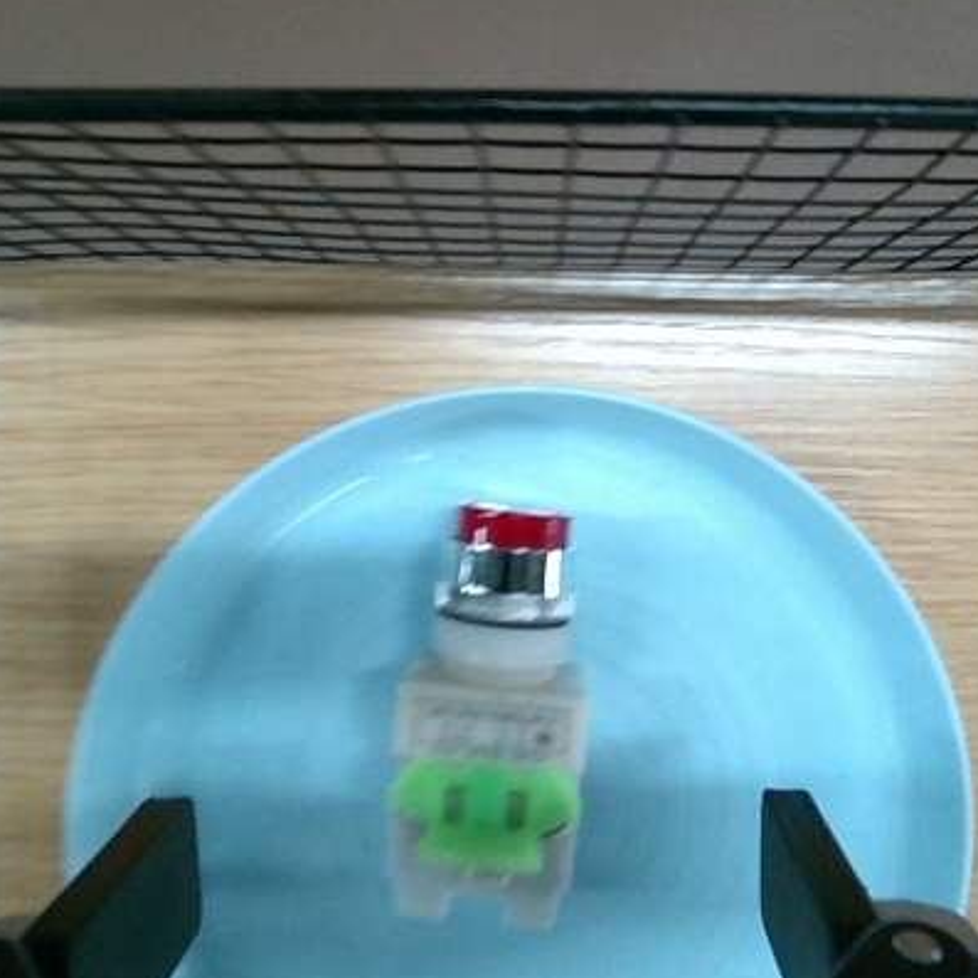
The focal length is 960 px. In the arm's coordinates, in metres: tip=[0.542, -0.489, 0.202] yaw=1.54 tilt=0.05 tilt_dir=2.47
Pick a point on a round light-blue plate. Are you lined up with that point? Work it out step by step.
Round light-blue plate: at (762, 639)
Going straight down, the gripper lands at: (487, 777)
Error right in the picture ≈ 0.059 m
Error up in the picture ≈ 0.020 m
Picture right, in the arm's axes = (cos(yaw), sin(yaw)) = (cos(1.54), sin(1.54)) = (0.031, 1.000)
Picture up, in the arm's axes = (-sin(yaw), cos(yaw)) = (-1.000, 0.031)
Move = error right · picture right + error up · picture up = 0.059 · (0.031, 1.000) + 0.020 · (-1.000, 0.031) = (-0.018, 0.060) m
Target = tip + move = (0.542, -0.489) + (-0.018, 0.060) = (0.524, -0.429) m
Distance to move = √((-0.018)² + 0.060²) = 0.063 m
Lined up (within 0.02 m)? 0.063 ≥ 0.02, so no
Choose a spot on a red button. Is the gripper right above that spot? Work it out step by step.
Red button: at (496, 703)
Going straight down, the gripper lands at: (487, 777)
Error right in the picture ≈ 0.003 m
Error up in the picture ≈ 0.014 m
Picture right, in the arm's axes = (cos(yaw), sin(yaw)) = (cos(1.54), sin(1.54)) = (0.031, 1.000)
Picture up, in the arm's axes = (-sin(yaw), cos(yaw)) = (-1.000, 0.031)
Move = error right · picture right + error up · picture up = 0.003 · (0.031, 1.000) + 0.014 · (-1.000, 0.031) = (-0.014, 0.003) m
Target = tip + move = (0.542, -0.489) + (-0.014, 0.003) = (0.528, -0.486) m
Distance to move = √((-0.014)² + 0.003²) = 0.014 m
Lined up (within 0.02 m)? 0.014 < 0.02, so yes
